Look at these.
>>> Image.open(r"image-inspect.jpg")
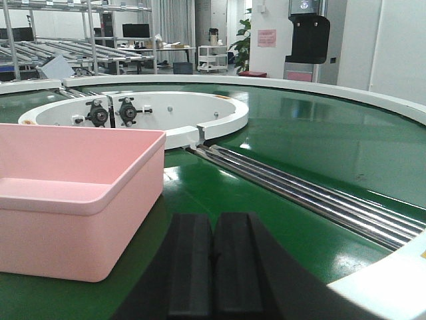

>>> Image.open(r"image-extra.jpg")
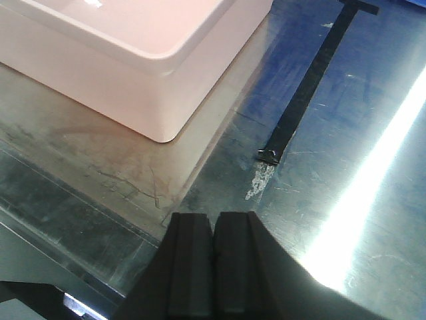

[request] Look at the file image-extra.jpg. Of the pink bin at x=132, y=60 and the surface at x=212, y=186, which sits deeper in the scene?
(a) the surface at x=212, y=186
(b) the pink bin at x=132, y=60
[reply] (a)
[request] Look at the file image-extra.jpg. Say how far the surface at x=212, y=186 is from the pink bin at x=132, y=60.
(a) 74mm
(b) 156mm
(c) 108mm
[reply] (c)
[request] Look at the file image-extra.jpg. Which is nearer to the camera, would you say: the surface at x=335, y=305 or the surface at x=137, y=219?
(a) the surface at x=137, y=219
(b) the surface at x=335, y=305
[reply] (b)
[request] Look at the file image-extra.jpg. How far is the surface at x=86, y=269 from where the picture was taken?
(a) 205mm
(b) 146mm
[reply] (a)
